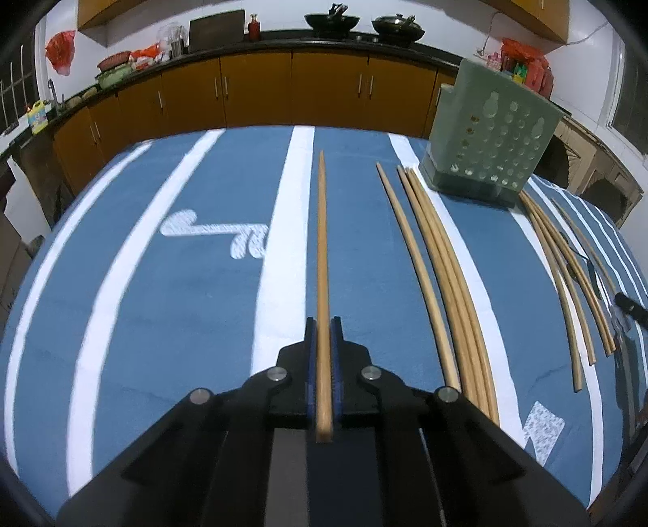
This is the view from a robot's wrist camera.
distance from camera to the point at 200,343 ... 12.4 cm.
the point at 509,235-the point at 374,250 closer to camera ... The point at 374,250.
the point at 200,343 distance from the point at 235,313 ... 2.8 cm.
